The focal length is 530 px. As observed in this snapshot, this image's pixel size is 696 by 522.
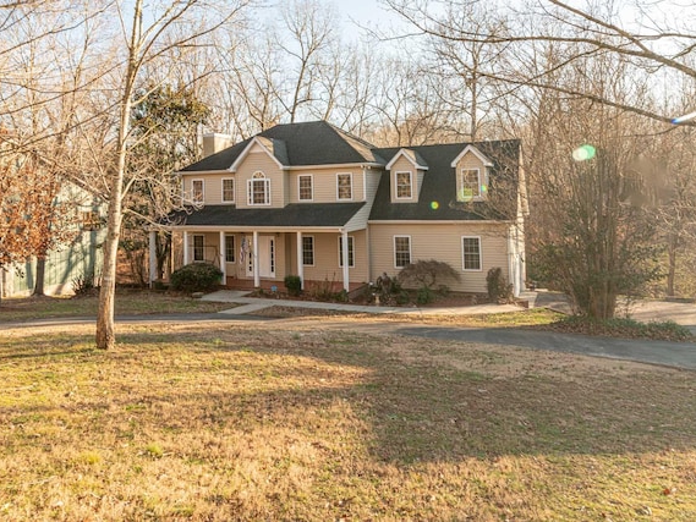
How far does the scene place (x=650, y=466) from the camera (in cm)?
566

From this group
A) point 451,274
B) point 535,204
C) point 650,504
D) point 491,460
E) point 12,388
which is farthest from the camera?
point 451,274

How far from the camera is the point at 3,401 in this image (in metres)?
6.94

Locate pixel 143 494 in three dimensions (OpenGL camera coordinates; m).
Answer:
(-1.79, -2.04, -4.57)

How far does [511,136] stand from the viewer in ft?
82.0

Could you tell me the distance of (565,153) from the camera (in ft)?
53.1

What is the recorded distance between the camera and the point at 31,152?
22.8 ft

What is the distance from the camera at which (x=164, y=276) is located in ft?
95.9

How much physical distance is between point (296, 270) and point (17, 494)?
2089 centimetres

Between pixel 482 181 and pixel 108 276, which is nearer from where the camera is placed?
pixel 108 276

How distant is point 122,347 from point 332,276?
14769 millimetres

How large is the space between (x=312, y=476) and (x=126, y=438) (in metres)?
2.24

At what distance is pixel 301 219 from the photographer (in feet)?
76.9

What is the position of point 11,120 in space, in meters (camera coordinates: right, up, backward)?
(-5.28, 2.21, -8.17)

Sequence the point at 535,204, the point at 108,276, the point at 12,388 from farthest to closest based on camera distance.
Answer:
the point at 535,204 → the point at 108,276 → the point at 12,388

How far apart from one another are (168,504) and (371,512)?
172cm

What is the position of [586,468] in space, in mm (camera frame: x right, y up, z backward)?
(2476, -2159, -5509)

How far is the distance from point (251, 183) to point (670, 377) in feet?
65.1

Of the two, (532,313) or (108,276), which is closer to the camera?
(108,276)

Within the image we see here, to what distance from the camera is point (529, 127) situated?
72.4 feet

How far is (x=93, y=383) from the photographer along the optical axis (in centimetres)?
791

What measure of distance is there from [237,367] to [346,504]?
4989 millimetres

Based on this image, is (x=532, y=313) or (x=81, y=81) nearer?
(x=81, y=81)
